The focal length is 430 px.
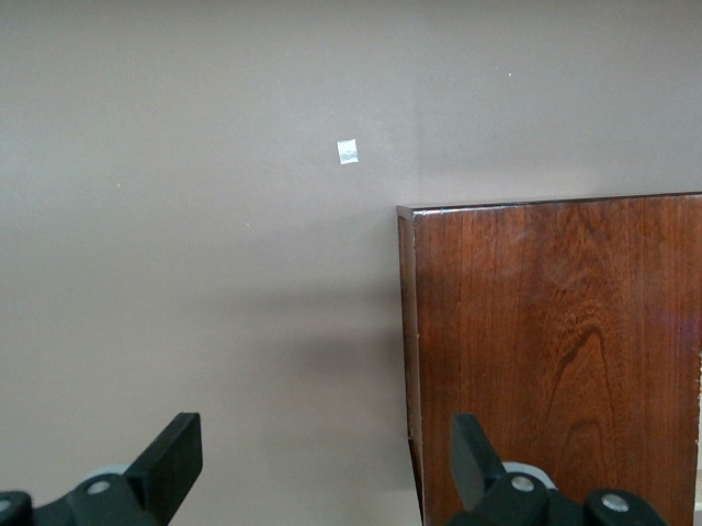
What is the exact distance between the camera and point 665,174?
554 millimetres

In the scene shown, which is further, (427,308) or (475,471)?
(427,308)

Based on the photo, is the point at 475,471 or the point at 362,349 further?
the point at 362,349

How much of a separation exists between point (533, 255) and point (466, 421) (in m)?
0.260

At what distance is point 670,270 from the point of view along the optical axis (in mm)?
364

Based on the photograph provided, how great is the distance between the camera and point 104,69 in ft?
1.780

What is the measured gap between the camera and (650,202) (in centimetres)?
35.5

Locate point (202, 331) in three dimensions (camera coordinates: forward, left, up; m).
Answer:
(0.595, 0.213, -0.089)

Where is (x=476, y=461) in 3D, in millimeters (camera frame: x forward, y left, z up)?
(117, -34, -54)

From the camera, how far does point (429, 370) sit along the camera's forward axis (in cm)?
38.0

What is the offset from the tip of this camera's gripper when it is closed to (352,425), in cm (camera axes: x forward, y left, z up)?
(44.9, -0.8, -16.6)

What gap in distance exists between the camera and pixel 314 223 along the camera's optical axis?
1.871 ft

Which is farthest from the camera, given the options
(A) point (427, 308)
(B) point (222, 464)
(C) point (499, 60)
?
(B) point (222, 464)

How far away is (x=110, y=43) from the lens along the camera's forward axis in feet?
1.764

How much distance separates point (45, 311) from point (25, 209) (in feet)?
0.469

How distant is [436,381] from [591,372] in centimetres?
14.0

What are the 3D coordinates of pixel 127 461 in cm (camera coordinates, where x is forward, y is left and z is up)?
(62.7, 33.7, -28.9)

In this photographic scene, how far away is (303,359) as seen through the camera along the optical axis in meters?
0.599

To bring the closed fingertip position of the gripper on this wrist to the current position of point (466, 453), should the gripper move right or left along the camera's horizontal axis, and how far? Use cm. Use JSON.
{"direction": "right", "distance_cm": 4.4}

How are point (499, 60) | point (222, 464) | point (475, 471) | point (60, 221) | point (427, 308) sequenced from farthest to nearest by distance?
point (222, 464), point (60, 221), point (499, 60), point (427, 308), point (475, 471)

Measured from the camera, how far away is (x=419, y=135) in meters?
0.551

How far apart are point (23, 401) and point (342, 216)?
1.765 ft

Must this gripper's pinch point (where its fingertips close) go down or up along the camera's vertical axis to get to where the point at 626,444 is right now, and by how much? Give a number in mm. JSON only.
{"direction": "down", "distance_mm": 101}

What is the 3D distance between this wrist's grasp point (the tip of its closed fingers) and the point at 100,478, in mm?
76

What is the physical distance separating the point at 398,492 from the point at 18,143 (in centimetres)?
71.9

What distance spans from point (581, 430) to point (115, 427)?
61.2 cm
